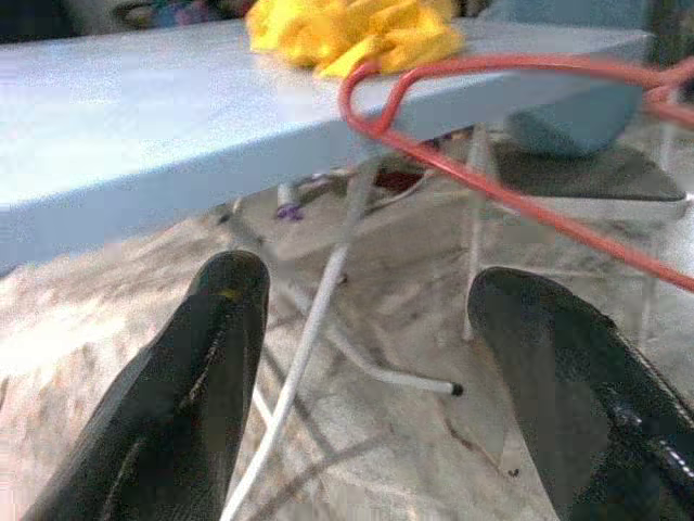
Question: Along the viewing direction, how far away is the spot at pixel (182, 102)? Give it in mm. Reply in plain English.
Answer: Measured from the camera, the spot at pixel (182, 102) is 427 mm away.

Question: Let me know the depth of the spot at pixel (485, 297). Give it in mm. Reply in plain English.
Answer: Measured from the camera, the spot at pixel (485, 297) is 98 mm away.

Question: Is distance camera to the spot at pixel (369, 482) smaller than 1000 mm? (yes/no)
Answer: yes

